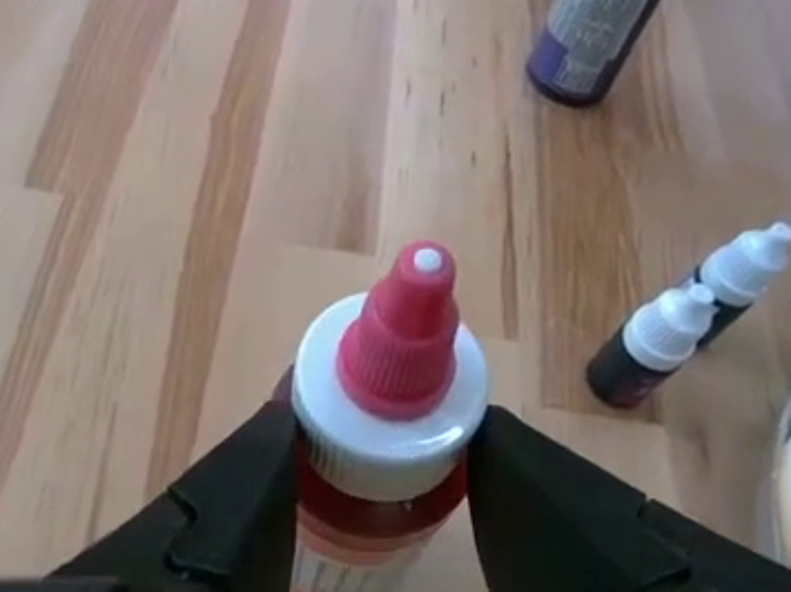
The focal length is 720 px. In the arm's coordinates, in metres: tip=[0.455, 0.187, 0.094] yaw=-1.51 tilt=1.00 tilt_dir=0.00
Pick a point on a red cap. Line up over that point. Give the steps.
Red cap: pixel (397, 346)
Where the gripper would land: (397, 443)
Offset right in the image ≈ -0.004 m
Offset up in the image ≈ 0.000 m
Image right, in the arm's axes = (cos(yaw), sin(yaw)) = (cos(-1.51), sin(-1.51)) = (0.061, -0.998)
Image up, in the arm's axes = (-sin(yaw), cos(yaw)) = (0.998, 0.061)
Move = offset right × image right + offset up × image up = -0.004 × (0.061, -0.998) + 0.000 × (0.998, 0.061) = (0.000, 0.004) m
New position = tip + move = (0.455, 0.187) + (0.000, 0.004) = (0.455, 0.191) m
Length of the move = √(0.000² + 0.004²) = 0.004 m
Lined up before the move (within 0.02 m)? 0.004 < 0.02, so yes
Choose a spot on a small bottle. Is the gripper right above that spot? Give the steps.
Small bottle: pixel (649, 348)
Where the gripper would land: (397, 443)
Offset right in the image ≈ 0.078 m
Offset up in the image ≈ 0.056 m
Image right, in the arm's axes = (cos(yaw), sin(yaw)) = (cos(-1.51), sin(-1.51)) = (0.061, -0.998)
Image up, in the arm's axes = (-sin(yaw), cos(yaw)) = (0.998, 0.061)
Move = offset right × image right + offset up × image up = 0.078 × (0.061, -0.998) + 0.056 × (0.998, 0.061) = (0.061, -0.074) m
New position = tip + move = (0.455, 0.187) + (0.061, -0.074) = (0.516, 0.113) m
Length of the move = √(0.061² + (-0.074)²) = 0.096 m
Lined up (within 0.02 m)? 0.096 ≥ 0.02, so no
